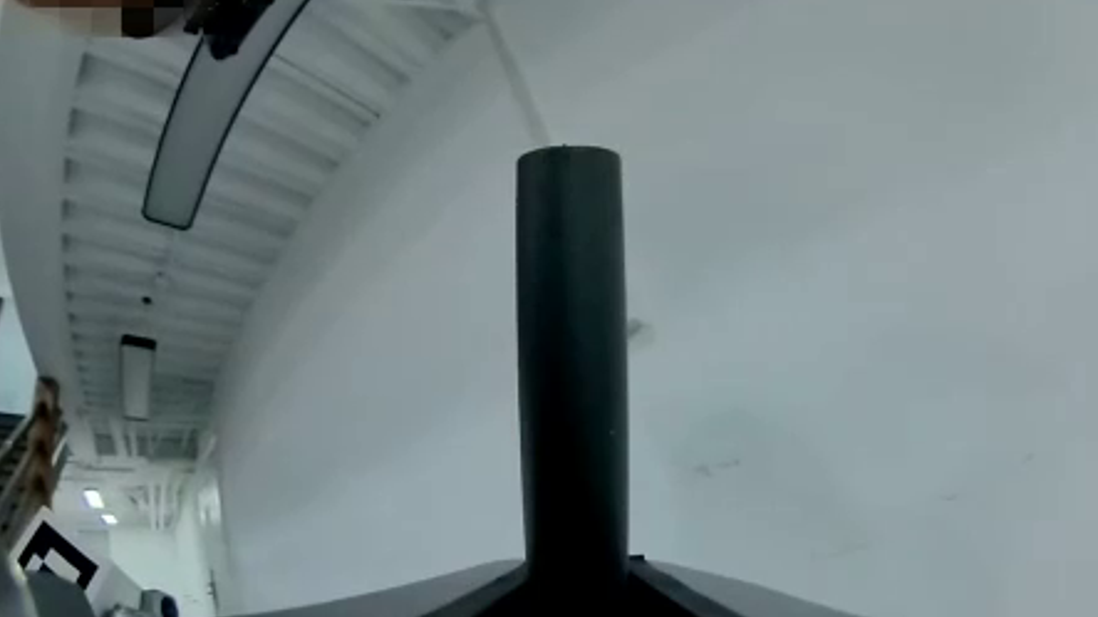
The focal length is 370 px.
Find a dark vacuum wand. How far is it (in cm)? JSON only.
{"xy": [571, 187], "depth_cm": 8.5}
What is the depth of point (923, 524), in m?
0.333
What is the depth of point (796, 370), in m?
0.438
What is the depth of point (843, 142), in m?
0.434
